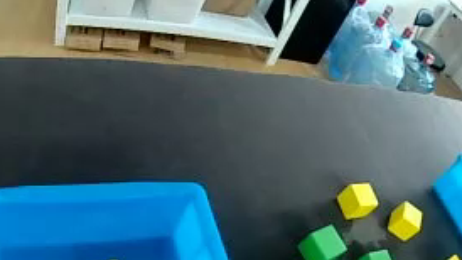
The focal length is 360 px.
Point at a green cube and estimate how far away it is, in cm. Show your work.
Position in the image: (322, 245)
Edges: (303, 258), (339, 236)
Apparent size = sqrt((339 - 303)**2 + (258 - 236)**2) = 42 px
Real size ~ 4.0 cm
Distance from the camera = focal length * real size / apparent size = 360 * 4.0 / 42 = 34.3 cm
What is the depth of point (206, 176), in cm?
35.0
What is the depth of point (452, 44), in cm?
291.3
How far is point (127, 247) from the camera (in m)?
0.27
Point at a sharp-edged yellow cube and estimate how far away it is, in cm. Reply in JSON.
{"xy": [405, 223], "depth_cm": 38.5}
